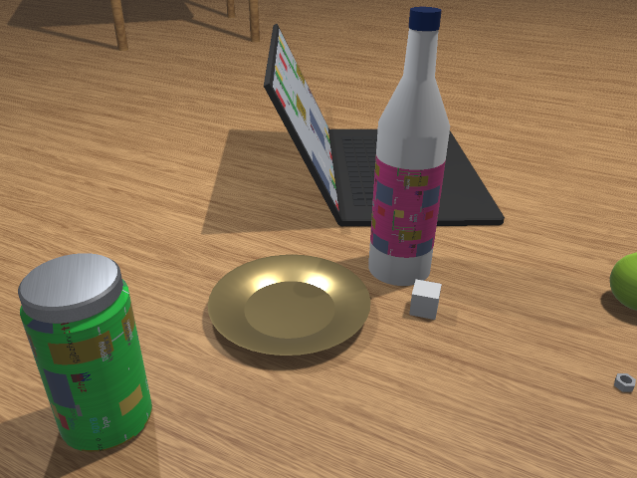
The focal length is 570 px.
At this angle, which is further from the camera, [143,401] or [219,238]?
[219,238]

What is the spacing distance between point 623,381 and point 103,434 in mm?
474

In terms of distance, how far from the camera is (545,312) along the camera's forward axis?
63.7cm

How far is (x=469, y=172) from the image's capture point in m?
0.917

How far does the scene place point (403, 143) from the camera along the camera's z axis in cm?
58.5

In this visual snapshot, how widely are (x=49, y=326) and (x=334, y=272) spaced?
0.344m

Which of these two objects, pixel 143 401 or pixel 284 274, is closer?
pixel 143 401

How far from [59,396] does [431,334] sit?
359 millimetres

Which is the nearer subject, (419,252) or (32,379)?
(32,379)

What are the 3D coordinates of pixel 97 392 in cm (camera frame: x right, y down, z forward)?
(-16.9, 11.7, 43.6)

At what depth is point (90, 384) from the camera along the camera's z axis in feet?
1.412

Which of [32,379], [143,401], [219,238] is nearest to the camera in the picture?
[143,401]

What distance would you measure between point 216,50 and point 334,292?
1178 millimetres

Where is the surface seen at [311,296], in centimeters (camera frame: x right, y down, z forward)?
(-0.8, 6.5, 65.1)

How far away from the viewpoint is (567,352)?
0.583 meters

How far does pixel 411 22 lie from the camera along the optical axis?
550 mm

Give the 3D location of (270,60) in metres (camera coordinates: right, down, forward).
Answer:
(-0.065, -0.241, 0.772)

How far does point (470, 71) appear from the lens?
4.808 feet

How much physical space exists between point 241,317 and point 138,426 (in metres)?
0.167

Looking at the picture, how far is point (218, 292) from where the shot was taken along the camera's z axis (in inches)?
25.06

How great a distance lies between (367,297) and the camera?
63.0cm

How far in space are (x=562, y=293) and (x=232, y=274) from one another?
1.265 feet

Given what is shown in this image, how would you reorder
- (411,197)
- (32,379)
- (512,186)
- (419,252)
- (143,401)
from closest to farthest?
(143,401), (32,379), (411,197), (419,252), (512,186)
